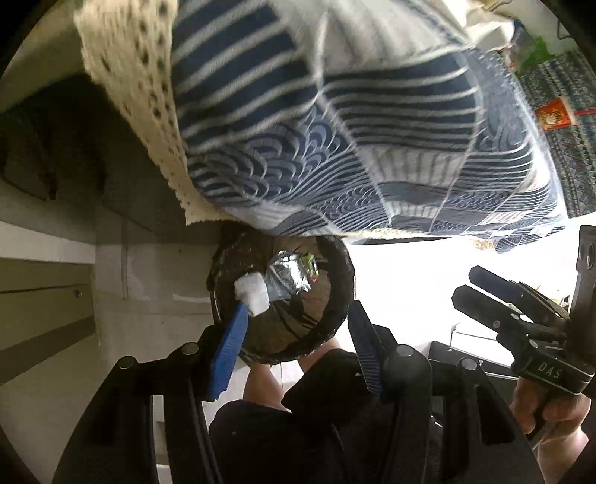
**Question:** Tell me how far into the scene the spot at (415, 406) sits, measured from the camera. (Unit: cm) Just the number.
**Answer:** 4.8

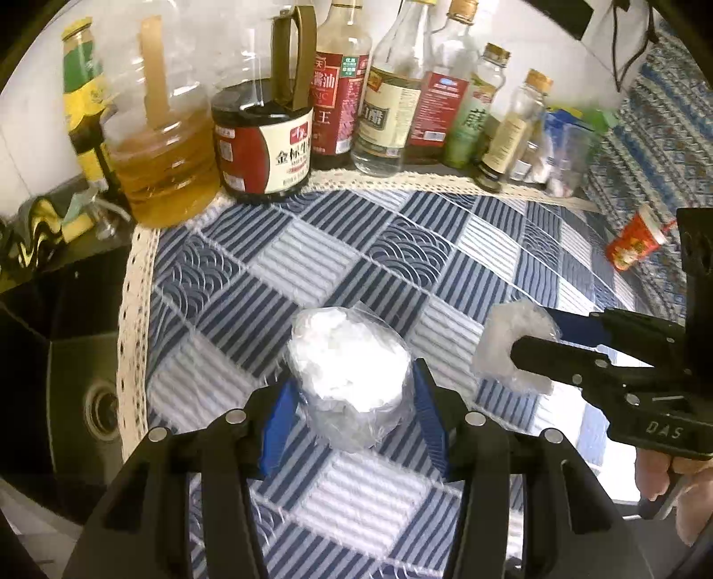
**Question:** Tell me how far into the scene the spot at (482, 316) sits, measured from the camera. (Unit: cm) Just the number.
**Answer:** 24.8

